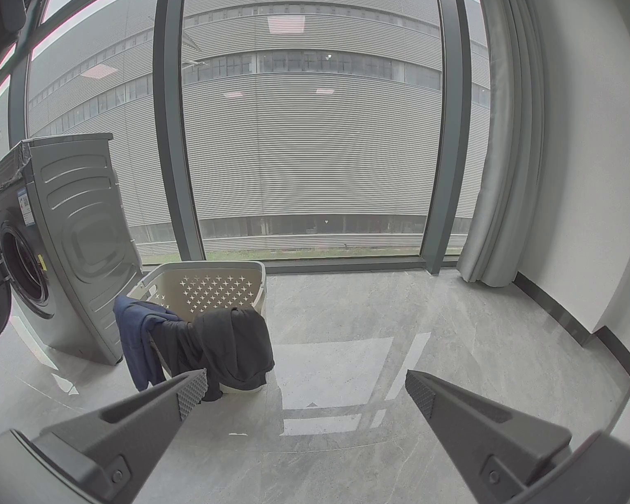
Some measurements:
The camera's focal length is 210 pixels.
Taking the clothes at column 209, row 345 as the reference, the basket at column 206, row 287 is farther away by 10.3 inches.
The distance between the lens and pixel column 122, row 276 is 26.2 inches.
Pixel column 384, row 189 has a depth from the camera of 47.3 inches.
